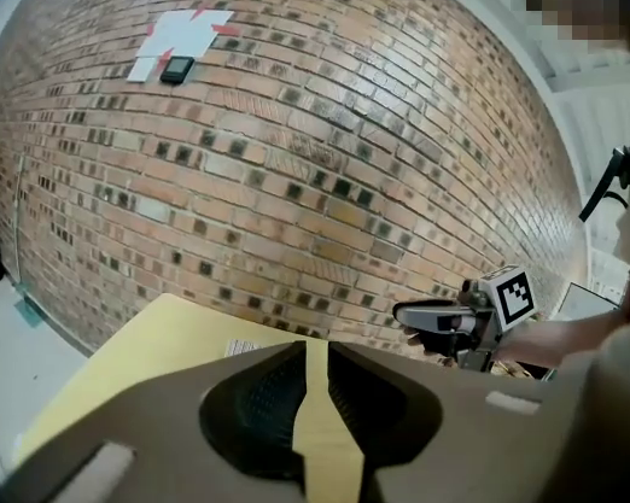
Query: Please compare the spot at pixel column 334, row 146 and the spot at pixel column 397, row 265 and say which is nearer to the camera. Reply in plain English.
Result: In this photo, of the spot at pixel column 334, row 146 and the spot at pixel column 397, row 265, the one closer to the camera is the spot at pixel column 334, row 146.
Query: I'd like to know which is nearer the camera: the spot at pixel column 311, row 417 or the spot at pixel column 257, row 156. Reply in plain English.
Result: Of the spot at pixel column 311, row 417 and the spot at pixel column 257, row 156, the shallower in depth is the spot at pixel column 311, row 417.
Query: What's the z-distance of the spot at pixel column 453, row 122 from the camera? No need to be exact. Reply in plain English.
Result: From the viewpoint of this photo, the spot at pixel column 453, row 122 is 18 inches away.
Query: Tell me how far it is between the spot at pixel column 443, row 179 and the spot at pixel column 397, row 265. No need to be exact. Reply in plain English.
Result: The spot at pixel column 397, row 265 lies at a distance from the spot at pixel column 443, row 179 of about 13 inches.
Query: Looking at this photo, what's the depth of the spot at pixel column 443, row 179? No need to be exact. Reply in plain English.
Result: The camera is separated from the spot at pixel column 443, row 179 by 21 inches.
